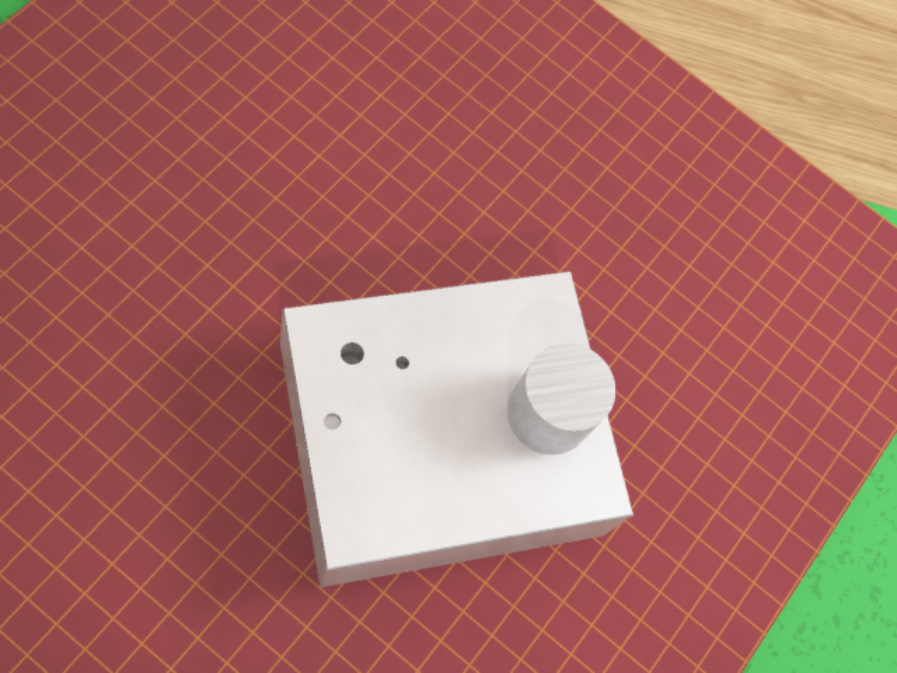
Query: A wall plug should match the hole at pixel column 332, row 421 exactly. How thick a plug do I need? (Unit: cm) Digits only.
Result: 0.6
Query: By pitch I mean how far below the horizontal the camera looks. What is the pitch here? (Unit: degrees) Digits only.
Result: 67
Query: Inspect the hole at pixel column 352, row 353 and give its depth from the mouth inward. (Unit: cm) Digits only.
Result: 1.4
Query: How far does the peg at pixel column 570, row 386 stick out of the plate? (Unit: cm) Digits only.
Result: 2.9
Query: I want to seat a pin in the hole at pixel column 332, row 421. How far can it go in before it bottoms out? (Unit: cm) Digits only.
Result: 0.4
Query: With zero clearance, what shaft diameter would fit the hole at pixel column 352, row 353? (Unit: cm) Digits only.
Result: 0.8
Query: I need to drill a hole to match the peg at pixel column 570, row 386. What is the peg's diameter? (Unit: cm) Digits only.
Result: 3.0
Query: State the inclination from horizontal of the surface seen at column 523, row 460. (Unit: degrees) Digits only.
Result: 0
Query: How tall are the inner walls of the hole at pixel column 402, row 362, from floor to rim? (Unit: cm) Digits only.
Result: 0.7
